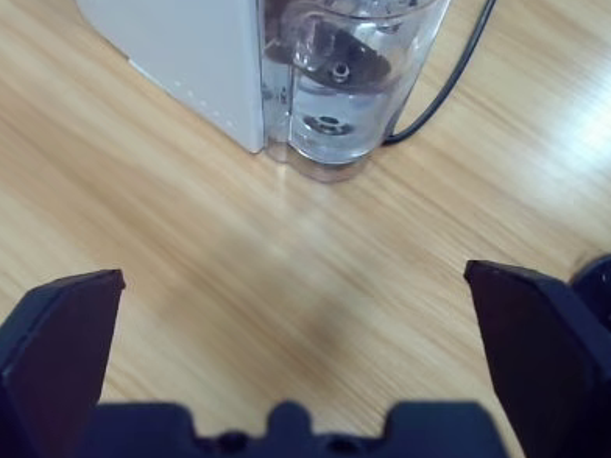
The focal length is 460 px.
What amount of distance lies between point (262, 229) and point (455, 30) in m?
0.228

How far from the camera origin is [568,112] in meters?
0.374

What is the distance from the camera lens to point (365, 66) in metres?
0.235

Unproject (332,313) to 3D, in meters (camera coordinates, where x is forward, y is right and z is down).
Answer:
(0.300, 0.018, 0.056)

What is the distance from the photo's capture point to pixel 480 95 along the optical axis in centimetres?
37.4

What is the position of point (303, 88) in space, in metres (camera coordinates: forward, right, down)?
(0.257, -0.001, -0.073)

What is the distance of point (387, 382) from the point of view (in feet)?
0.936

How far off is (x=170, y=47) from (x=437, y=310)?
0.238 meters

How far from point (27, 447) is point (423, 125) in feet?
1.106

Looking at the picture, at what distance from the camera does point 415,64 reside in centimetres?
26.0

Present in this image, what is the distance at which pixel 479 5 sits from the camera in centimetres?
40.7

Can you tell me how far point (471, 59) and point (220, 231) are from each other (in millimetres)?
239

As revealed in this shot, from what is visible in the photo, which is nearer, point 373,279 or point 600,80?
point 373,279

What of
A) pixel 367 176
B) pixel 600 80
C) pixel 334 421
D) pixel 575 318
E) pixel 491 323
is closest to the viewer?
pixel 575 318

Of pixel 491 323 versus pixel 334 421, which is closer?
pixel 491 323

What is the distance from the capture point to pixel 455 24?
1.308 feet

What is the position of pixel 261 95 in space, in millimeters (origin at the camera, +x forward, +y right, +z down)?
(286, -26, -78)

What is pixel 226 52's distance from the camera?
0.859 feet

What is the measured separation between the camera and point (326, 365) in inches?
11.30

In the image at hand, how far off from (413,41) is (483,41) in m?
0.195

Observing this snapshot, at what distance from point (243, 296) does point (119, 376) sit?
93 mm

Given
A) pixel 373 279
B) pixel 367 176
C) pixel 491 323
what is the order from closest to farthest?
1. pixel 491 323
2. pixel 373 279
3. pixel 367 176
